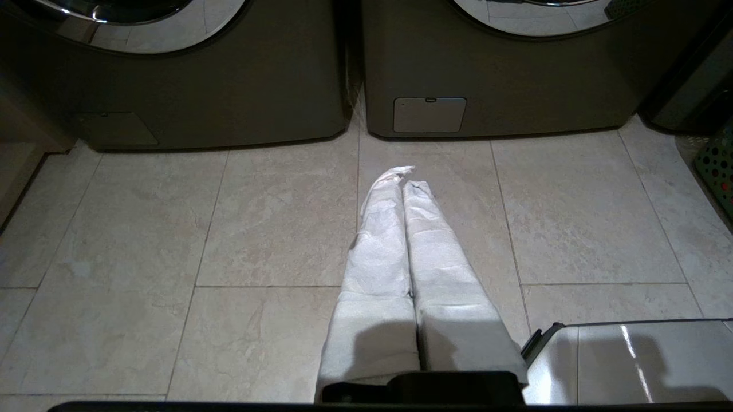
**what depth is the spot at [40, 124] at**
0.886 meters

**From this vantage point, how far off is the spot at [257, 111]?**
0.872 meters

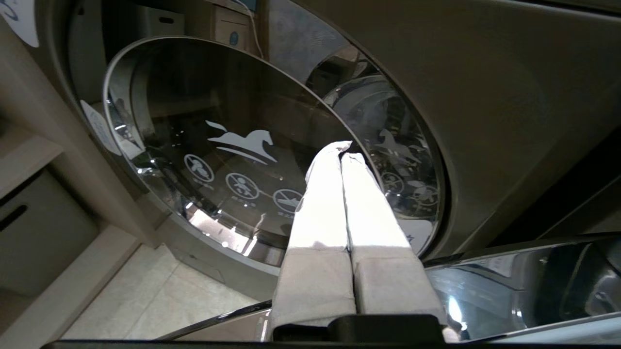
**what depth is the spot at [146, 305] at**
0.894 meters

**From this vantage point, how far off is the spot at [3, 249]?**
0.726 meters

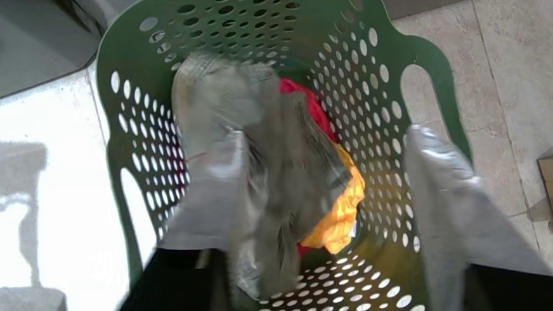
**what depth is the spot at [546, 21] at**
0.752 meters

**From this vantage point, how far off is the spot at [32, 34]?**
0.524 meters

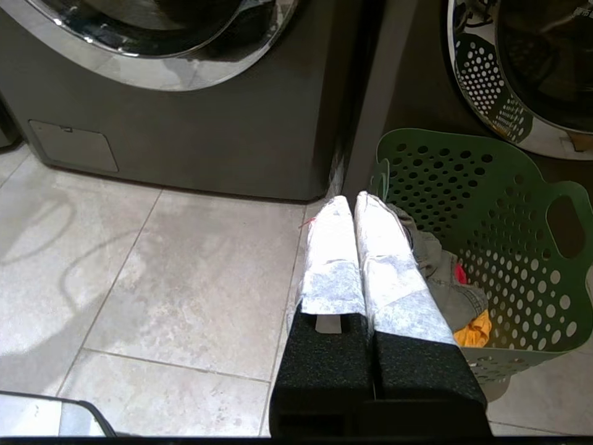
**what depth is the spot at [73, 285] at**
0.806 meters

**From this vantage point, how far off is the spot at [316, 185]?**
0.927 meters

